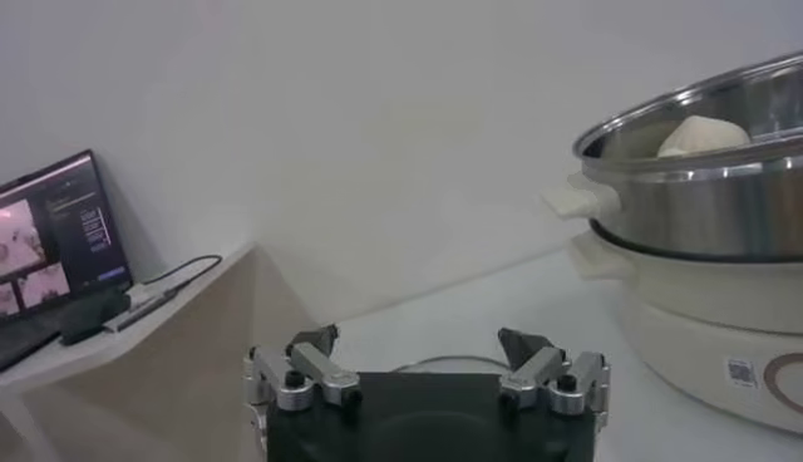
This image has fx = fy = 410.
To fit around the handle at (600, 264), the fingers should spread 3.5 centimetres.
Checking the laptop at (63, 257) against the handle at (600, 264), the farther from the camera turns out to be the laptop.
The vector from the handle at (600, 264) to the laptop at (63, 257) has a length of 84.1 centimetres.
